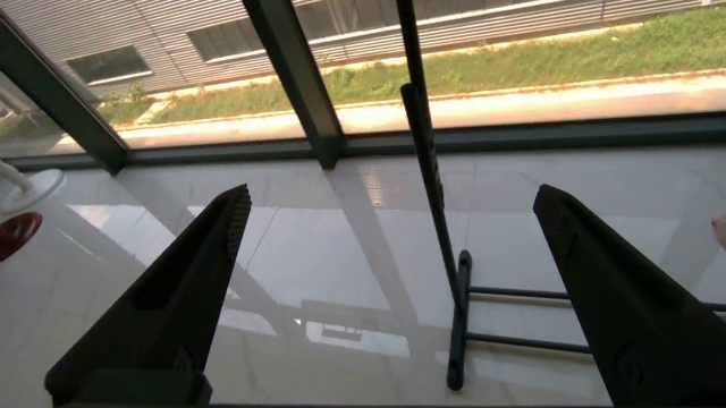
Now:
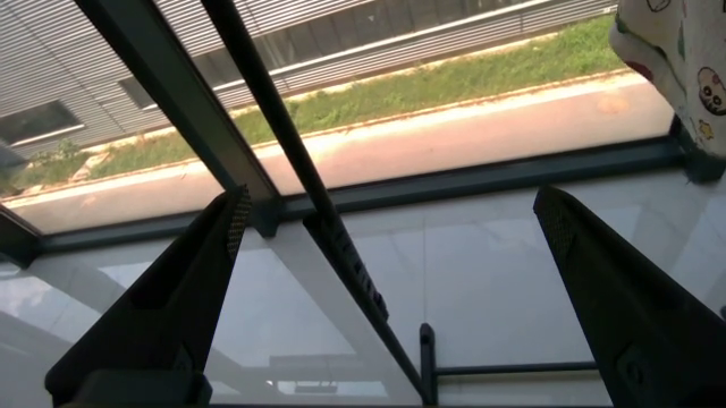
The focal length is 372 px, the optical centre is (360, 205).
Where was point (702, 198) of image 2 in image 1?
out of view
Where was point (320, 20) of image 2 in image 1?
out of view
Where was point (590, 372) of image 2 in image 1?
hidden
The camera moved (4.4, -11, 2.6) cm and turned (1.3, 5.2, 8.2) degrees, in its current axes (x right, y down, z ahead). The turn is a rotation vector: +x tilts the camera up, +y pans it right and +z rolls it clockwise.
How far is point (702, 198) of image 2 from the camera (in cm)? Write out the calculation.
In image 1: out of view, so can't triangulate
Depth by eye ≈ 100.8 cm
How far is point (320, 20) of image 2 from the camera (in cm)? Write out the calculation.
In image 1: out of view, so can't triangulate
Depth by eye ≈ 99.2 cm
